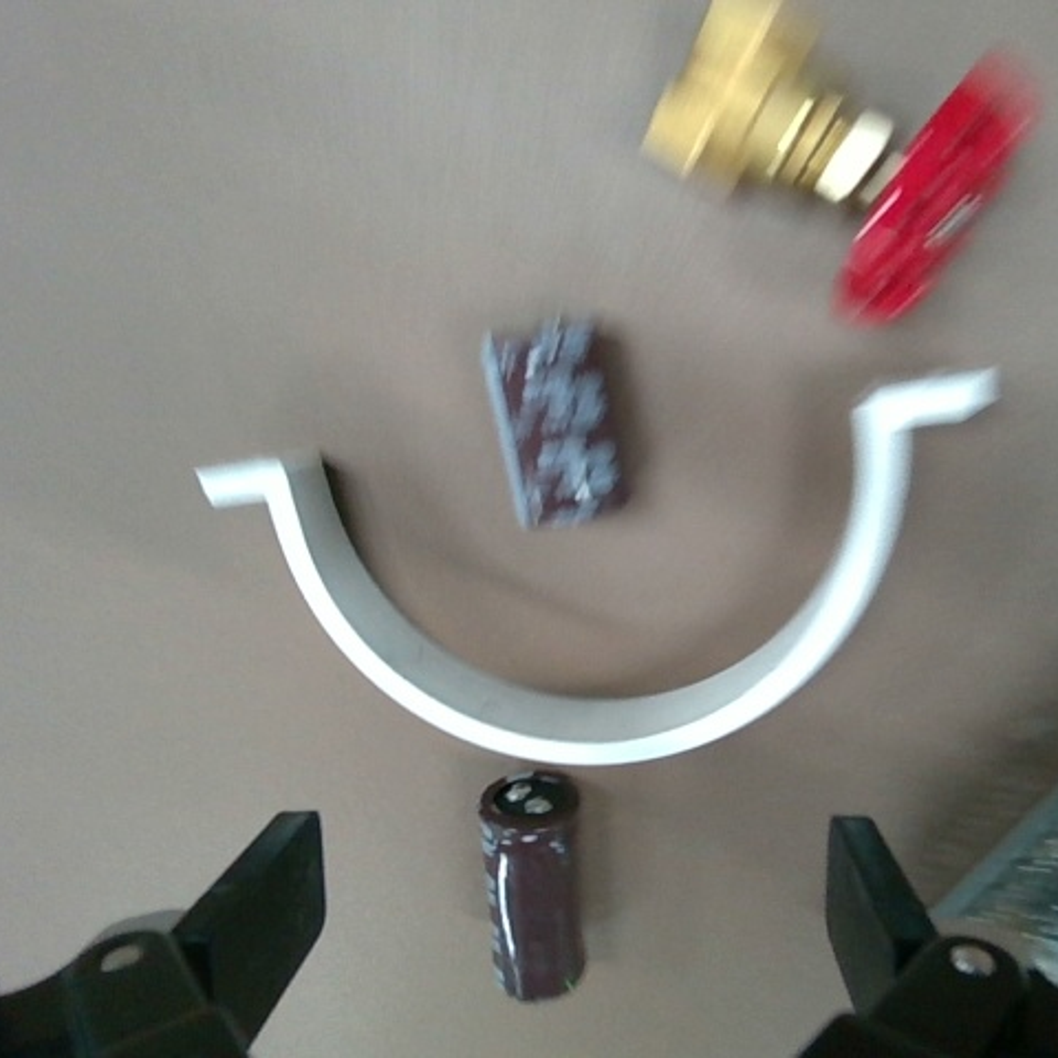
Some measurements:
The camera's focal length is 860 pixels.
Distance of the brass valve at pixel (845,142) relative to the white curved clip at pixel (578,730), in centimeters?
~15.8 centimeters.

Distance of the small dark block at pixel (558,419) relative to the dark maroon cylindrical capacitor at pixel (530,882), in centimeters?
~13.5 centimeters.

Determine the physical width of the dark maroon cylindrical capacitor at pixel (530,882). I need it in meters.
~0.027 meters.

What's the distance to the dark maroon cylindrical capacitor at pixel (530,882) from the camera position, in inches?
~9.6 inches.

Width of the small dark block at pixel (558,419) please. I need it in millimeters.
~27 millimeters.

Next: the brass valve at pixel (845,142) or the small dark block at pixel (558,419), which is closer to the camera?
The brass valve.

